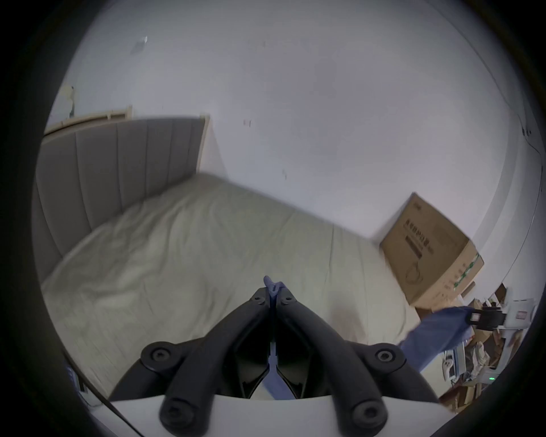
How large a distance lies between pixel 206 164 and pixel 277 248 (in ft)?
2.598

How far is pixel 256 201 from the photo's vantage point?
947mm

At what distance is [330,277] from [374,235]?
0.748m

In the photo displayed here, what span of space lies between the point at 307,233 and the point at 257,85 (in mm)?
922

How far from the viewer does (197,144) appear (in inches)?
34.07

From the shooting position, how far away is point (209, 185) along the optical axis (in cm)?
90.7

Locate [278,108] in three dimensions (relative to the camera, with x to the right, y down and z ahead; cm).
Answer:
(3.1, -64.9, 80.5)

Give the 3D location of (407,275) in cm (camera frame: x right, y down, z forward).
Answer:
(83.2, 35.0, 73.7)

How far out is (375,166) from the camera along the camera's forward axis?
34.32 inches

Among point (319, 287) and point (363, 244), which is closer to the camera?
point (319, 287)

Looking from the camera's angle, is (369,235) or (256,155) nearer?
(256,155)

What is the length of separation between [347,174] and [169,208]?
100.8 centimetres

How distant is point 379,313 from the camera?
0.517m

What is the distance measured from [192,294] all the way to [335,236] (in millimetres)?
827

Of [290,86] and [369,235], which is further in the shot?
[369,235]

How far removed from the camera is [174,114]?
0.861 m

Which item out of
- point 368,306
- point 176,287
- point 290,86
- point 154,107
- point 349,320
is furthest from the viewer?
point 154,107

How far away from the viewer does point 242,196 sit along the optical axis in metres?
0.929

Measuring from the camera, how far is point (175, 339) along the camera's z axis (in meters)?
0.257

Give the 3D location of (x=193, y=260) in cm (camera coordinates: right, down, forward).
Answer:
(-25.2, 13.2, 45.9)

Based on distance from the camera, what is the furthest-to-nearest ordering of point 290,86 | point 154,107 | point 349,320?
1. point 154,107
2. point 290,86
3. point 349,320

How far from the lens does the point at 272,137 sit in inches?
35.42

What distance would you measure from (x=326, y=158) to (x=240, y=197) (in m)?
0.569
